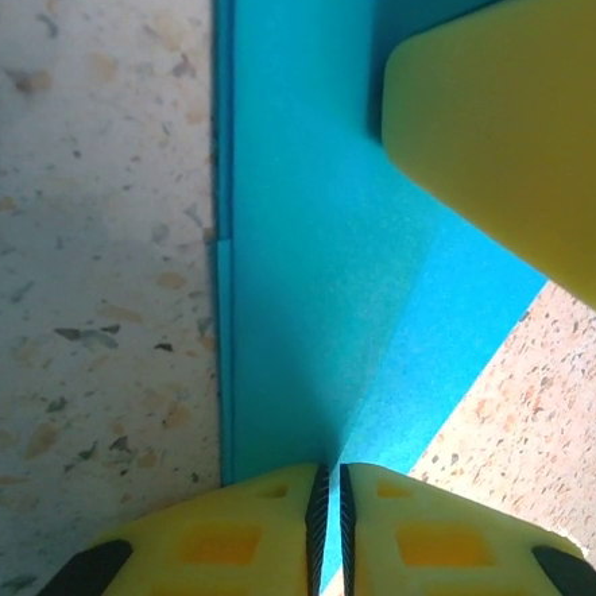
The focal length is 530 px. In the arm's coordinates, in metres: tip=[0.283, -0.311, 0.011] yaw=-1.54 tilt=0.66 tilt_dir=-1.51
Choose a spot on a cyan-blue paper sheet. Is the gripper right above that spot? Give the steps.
Cyan-blue paper sheet: pixel (367, 304)
Where the gripper would land: (325, 480)
Gap right in the picture ~ 0.007 m
Gap up in the picture ~ 0.034 m
Picture right, in the arm's axes = (cos(yaw), sin(yaw)) = (cos(-1.54), sin(-1.54)) = (0.031, -1.000)
Picture up, in the arm's axes = (-sin(yaw), cos(yaw)) = (1.000, 0.031)
Move = gap right * picture right + gap up * picture up = 0.007 * (0.031, -1.000) + 0.034 * (1.000, 0.031) = (0.034, -0.006) m
New position = tip + move = (0.283, -0.311) + (0.034, -0.006) = (0.317, -0.317) m
Length of the move = sqrt(0.034**2 + (-0.006)**2) = 0.035 m
Lined up (within 0.02 m)? 0.035 >= 0.02, so no
